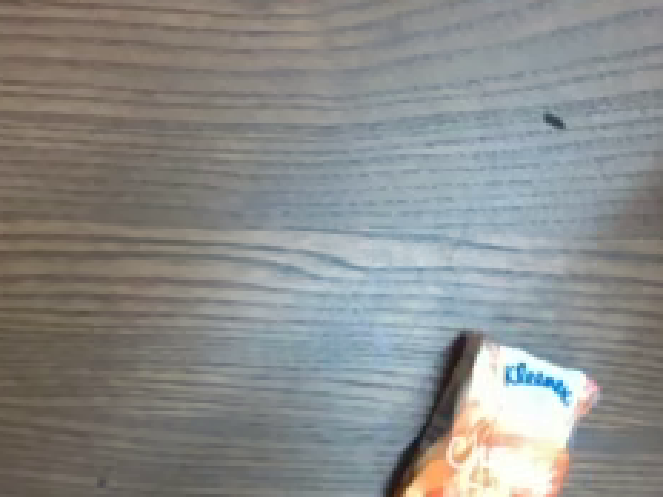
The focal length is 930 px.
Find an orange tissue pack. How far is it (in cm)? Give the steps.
Location: (490, 458)
Opposite edges: (428, 425), (564, 478)
Apparent size = sqrt((564 - 428)^2 + (478 - 425)^2) = 146 px
Real size: about 5.1 cm
Distance = focal length * real size / apparent size = 930 * 5.1 / 146 = 32.5 cm
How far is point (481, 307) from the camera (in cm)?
35.6
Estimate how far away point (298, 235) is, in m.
0.353
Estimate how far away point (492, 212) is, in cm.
35.6
